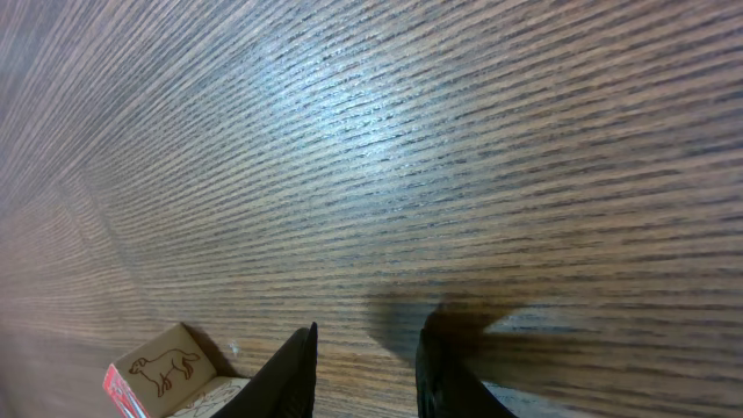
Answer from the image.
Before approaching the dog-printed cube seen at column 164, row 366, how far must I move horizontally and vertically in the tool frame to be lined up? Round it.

left by 8 cm; down by 5 cm

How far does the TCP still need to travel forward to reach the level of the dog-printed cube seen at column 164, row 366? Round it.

about 4 cm

